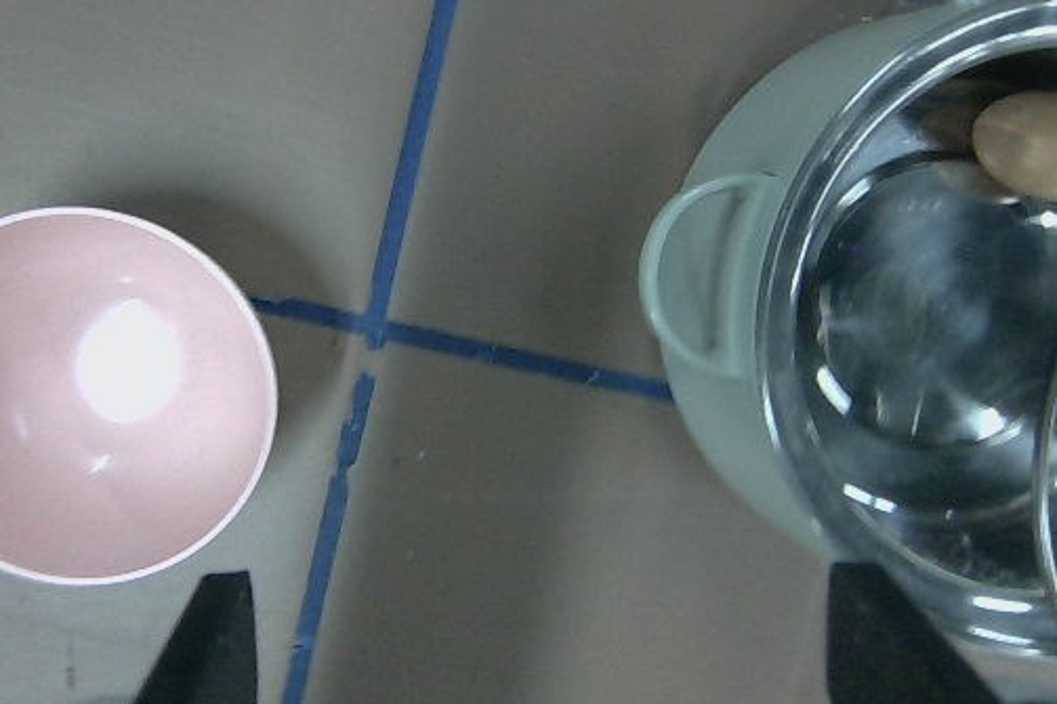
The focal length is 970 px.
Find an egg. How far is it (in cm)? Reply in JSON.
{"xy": [1049, 146], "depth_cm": 39.2}
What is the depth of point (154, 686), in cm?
11.5
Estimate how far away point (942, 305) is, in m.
0.432
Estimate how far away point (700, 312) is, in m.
0.364
